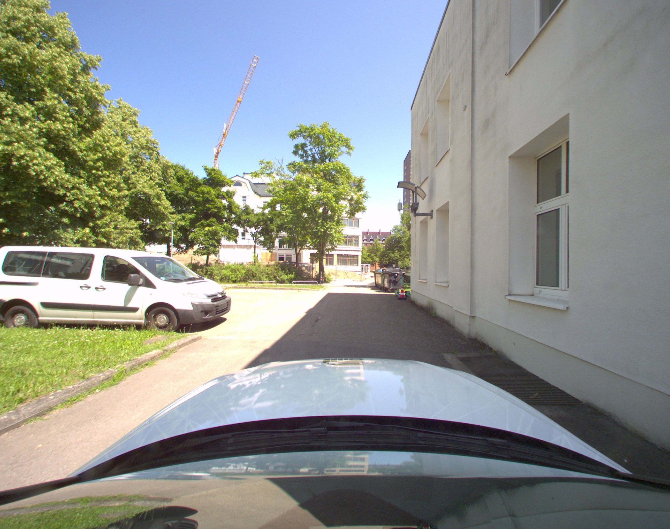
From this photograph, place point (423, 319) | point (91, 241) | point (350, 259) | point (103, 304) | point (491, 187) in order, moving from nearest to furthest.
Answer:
1. point (491, 187)
2. point (103, 304)
3. point (423, 319)
4. point (91, 241)
5. point (350, 259)

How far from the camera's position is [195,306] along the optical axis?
5613mm

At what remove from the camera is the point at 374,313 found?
804 centimetres

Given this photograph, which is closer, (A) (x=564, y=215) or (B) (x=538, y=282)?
(A) (x=564, y=215)

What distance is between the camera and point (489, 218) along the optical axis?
15.3ft

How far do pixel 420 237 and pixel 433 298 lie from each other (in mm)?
2849

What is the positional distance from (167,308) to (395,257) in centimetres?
5835

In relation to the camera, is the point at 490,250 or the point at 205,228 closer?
the point at 490,250

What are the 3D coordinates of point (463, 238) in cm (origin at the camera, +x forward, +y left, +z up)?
(552, -273, 54)

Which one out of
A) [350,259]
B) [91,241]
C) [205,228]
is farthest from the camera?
[350,259]

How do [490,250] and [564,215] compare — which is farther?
[490,250]

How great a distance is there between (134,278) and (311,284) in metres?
13.6

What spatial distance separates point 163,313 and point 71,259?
399 centimetres

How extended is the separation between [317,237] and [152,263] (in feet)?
48.8

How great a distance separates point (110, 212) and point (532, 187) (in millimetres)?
18255

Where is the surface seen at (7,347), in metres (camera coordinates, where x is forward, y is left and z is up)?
(3.95, 5.23, -1.31)

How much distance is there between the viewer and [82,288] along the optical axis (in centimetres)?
547

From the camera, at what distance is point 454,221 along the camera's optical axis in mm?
6045

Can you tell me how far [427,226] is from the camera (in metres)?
8.65

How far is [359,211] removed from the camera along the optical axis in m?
25.4

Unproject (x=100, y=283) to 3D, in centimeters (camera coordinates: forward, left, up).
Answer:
(551, 526, -45)

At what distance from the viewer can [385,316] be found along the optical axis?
24.6 feet

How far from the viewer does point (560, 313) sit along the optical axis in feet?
9.90
